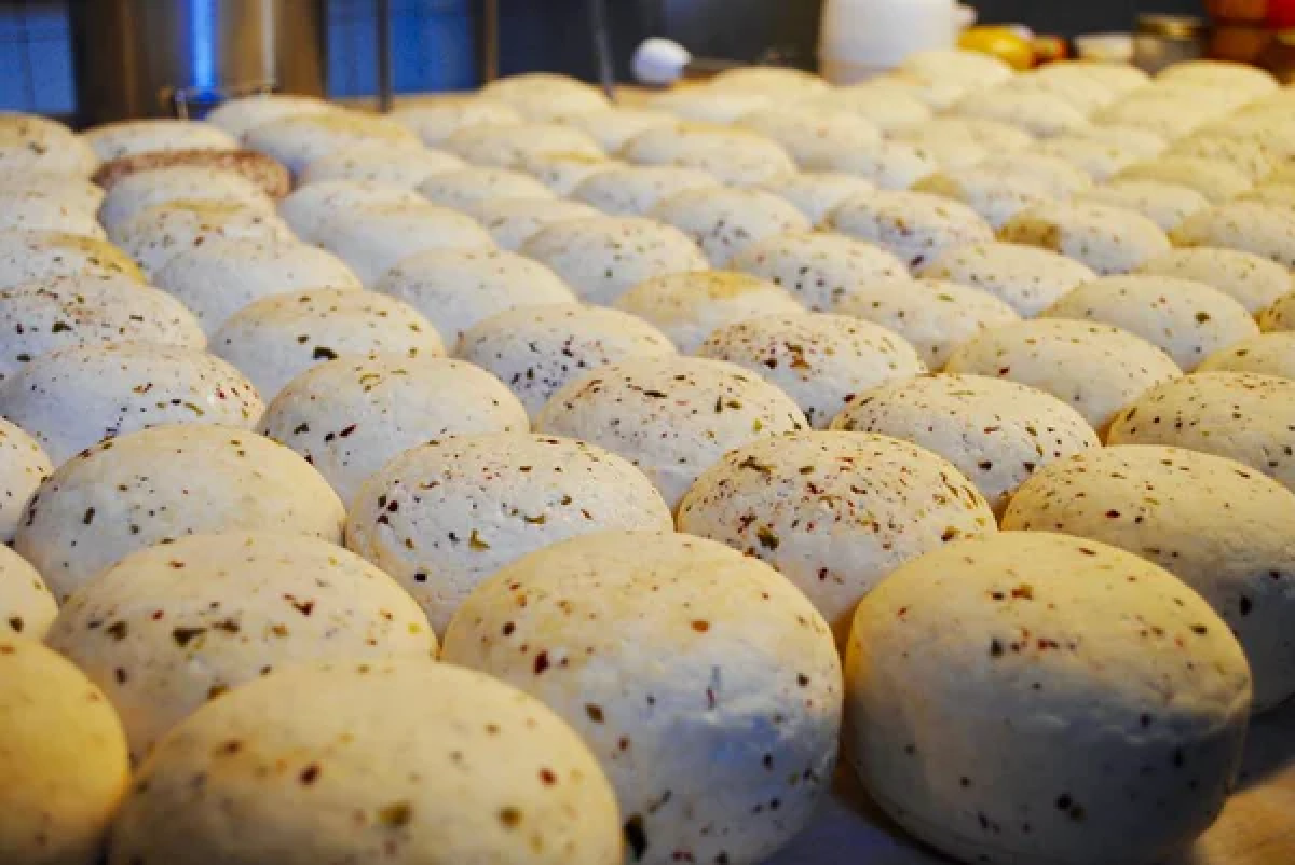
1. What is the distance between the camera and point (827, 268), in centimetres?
142.7 centimetres
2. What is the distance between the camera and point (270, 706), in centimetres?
95.6 centimetres
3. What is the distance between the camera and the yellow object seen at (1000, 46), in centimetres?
228.1 centimetres
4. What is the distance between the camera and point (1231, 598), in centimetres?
109.2 centimetres
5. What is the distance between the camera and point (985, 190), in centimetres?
162.2 centimetres
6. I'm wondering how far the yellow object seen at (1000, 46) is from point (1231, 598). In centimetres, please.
128.3 centimetres
